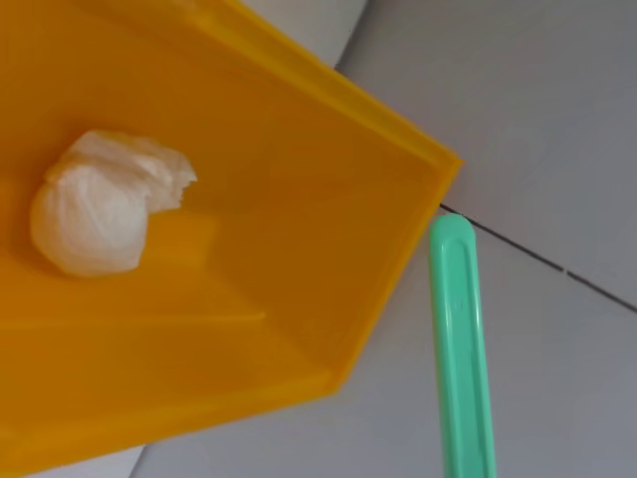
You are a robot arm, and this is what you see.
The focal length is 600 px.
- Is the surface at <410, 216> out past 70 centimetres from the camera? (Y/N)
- N
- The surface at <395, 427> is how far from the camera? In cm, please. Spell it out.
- Thirty-five centimetres
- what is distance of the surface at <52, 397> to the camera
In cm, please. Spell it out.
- Twenty centimetres
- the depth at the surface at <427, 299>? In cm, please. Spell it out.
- Thirty-four centimetres
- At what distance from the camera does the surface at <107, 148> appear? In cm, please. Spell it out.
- Twenty-five centimetres
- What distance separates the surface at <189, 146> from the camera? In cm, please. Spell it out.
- Thirty-one centimetres
